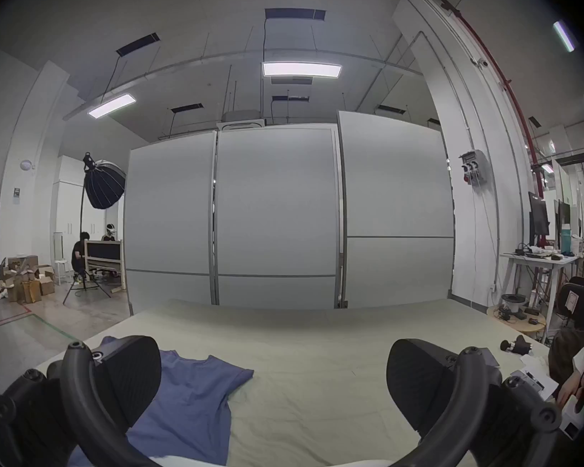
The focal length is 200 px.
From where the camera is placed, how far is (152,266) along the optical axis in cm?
150.5

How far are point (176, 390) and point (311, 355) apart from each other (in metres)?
0.481

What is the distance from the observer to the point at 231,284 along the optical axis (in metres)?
1.535

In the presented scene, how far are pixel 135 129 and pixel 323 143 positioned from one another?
8668mm

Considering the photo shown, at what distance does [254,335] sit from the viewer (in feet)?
2.646

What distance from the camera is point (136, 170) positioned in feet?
4.929

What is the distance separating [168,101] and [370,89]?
21.526 feet

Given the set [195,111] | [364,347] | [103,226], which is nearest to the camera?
[364,347]

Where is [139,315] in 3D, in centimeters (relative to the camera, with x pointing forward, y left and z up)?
(82.3, 81.6, -43.8)

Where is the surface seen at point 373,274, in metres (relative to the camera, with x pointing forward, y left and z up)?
(1.560, -0.671, -0.329)

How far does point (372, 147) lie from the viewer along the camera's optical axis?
1.572 meters

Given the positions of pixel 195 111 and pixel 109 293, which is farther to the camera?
pixel 195 111

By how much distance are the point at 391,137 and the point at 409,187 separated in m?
0.471

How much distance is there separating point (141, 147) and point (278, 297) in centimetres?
192.1

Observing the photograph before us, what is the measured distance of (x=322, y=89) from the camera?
17.646ft

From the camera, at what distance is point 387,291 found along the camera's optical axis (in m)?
1.564

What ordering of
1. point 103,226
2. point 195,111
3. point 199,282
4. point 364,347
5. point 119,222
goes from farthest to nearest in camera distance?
point 195,111
point 119,222
point 103,226
point 199,282
point 364,347

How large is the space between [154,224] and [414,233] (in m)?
2.266

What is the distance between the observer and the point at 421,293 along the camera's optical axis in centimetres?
158.0

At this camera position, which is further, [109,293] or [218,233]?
[109,293]

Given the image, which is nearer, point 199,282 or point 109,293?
point 199,282

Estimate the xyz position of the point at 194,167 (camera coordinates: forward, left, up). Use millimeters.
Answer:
(1522, 812, 567)

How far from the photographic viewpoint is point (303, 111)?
6609mm
